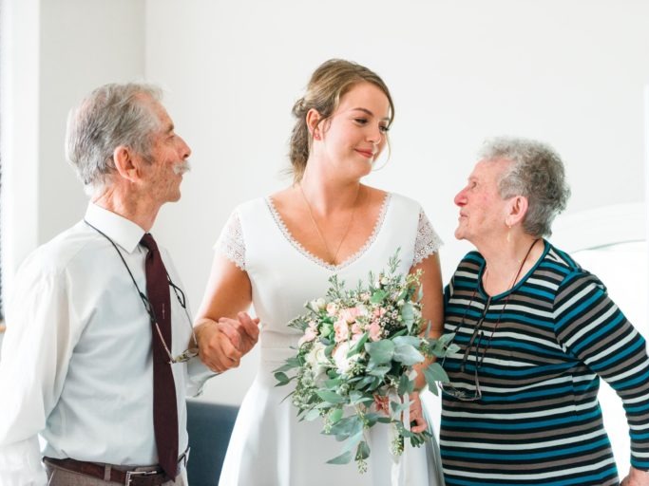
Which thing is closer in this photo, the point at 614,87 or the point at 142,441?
the point at 142,441

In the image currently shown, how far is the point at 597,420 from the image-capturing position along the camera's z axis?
242cm

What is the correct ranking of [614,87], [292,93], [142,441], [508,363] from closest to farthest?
[142,441], [508,363], [614,87], [292,93]

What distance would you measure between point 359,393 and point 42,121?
8.74ft

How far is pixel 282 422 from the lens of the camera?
247 centimetres

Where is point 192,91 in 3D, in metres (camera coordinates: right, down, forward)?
(-0.74, -0.85, 4.68)

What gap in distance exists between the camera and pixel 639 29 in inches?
140

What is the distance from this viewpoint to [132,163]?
6.85 feet

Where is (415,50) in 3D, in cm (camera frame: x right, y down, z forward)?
(44, -93, 407)

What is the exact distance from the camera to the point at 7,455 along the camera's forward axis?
1.82 m

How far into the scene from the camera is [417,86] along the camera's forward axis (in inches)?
160

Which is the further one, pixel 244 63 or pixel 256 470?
pixel 244 63

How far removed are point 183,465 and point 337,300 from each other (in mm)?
586

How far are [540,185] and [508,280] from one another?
0.30 metres

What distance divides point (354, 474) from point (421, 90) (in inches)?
86.7

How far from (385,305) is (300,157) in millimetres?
839

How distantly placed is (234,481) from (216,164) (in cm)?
246

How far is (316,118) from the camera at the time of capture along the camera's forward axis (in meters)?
2.59

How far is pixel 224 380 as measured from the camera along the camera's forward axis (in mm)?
4627

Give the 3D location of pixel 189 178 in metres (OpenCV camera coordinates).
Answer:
(-0.75, -0.36, 4.68)

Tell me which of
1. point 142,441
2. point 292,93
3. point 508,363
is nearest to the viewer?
point 142,441

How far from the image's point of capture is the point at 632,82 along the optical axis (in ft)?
11.7

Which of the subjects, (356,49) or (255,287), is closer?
(255,287)
